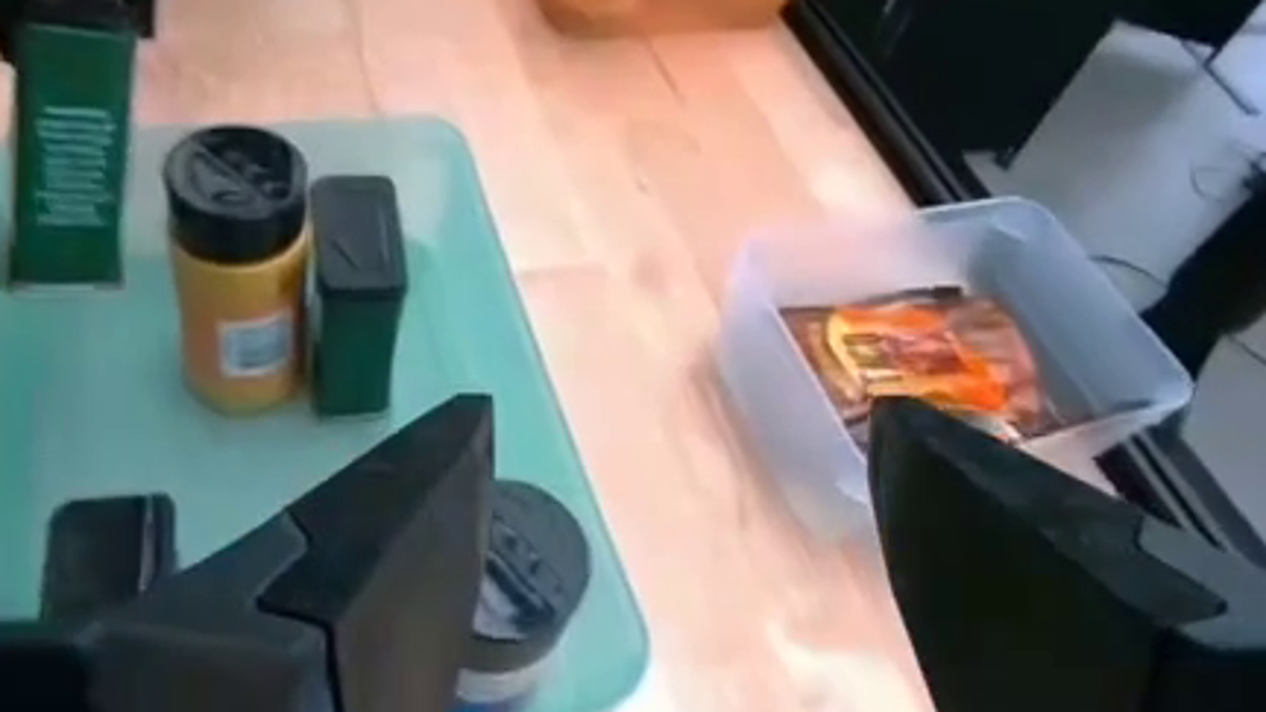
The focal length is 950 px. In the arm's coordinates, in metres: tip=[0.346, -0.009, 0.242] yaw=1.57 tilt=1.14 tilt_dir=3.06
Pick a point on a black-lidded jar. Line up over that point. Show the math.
Black-lidded jar: at (520, 569)
Spot straight below the gripper: below the picture
Error right in the picture ≈ -0.005 m
Error up in the picture ≈ 0.048 m
Picture right, in the arm's axes = (cos(yaw), sin(yaw)) = (cos(1.57), sin(1.57)) = (0.001, 1.000)
Picture up, in the arm's axes = (-sin(yaw), cos(yaw)) = (-1.000, 0.001)
Move = error right × picture right + error up × picture up = -0.005 × (0.001, 1.000) + 0.048 × (-1.000, 0.001) = (-0.048, -0.005) m
Target = tip + move = (0.346, -0.009) + (-0.048, -0.005) = (0.298, -0.014) m
Distance to move = √((-0.048)² + (-0.005)²) = 0.048 m
Already lined up (within 0.02 m)? 0.048 ≥ 0.02, so no
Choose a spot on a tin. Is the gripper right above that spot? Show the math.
Tin: at (68, 156)
Spot straight below the gripper: below the picture
Error right in the picture ≈ -0.136 m
Error up in the picture ≈ 0.133 m
Picture right, in the arm's axes = (cos(yaw), sin(yaw)) = (cos(1.57), sin(1.57)) = (0.001, 1.000)
Picture up, in the arm's axes = (-sin(yaw), cos(yaw)) = (-1.000, 0.001)
Move = error right × picture right + error up × picture up = -0.136 × (0.001, 1.000) + 0.133 × (-1.000, 0.001) = (-0.133, -0.136) m
Target = tip + move = (0.346, -0.009) + (-0.133, -0.136) = (0.213, -0.145) m
Distance to move = √((-0.133)² + (-0.136)²) = 0.190 m
Lined up (within 0.02 m)? 0.190 ≥ 0.02, so no
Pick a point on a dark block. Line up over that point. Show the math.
Dark block: at (356, 294)
Spot straight below the gripper: below the picture
Error right in the picture ≈ -0.064 m
Error up in the picture ≈ 0.155 m
Picture right, in the arm's axes = (cos(yaw), sin(yaw)) = (cos(1.57), sin(1.57)) = (0.001, 1.000)
Picture up, in the arm's axes = (-sin(yaw), cos(yaw)) = (-1.000, 0.001)
Move = error right × picture right + error up × picture up = -0.064 × (0.001, 1.000) + 0.155 × (-1.000, 0.001) = (-0.155, -0.064) m
Target = tip + move = (0.346, -0.009) + (-0.155, -0.064) = (0.191, -0.073) m
Distance to move = √((-0.155)² + (-0.064)²) = 0.168 m
Already lined up (within 0.02 m)? 0.168 ≥ 0.02, so no
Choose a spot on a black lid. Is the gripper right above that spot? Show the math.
Black lid: at (235, 186)
Spot straight below the gripper: below the picture
Error right in the picture ≈ -0.104 m
Error up in the picture ≈ 0.166 m
Picture right, in the arm's axes = (cos(yaw), sin(yaw)) = (cos(1.57), sin(1.57)) = (0.001, 1.000)
Picture up, in the arm's axes = (-sin(yaw), cos(yaw)) = (-1.000, 0.001)
Move = error right × picture right + error up × picture up = -0.104 × (0.001, 1.000) + 0.166 × (-1.000, 0.001) = (-0.166, -0.104) m
Target = tip + move = (0.346, -0.009) + (-0.166, -0.104) = (0.180, -0.113) m
Distance to move = √((-0.166)² + (-0.104)²) = 0.196 m
Lined up (within 0.02 m)? 0.196 ≥ 0.02, so no
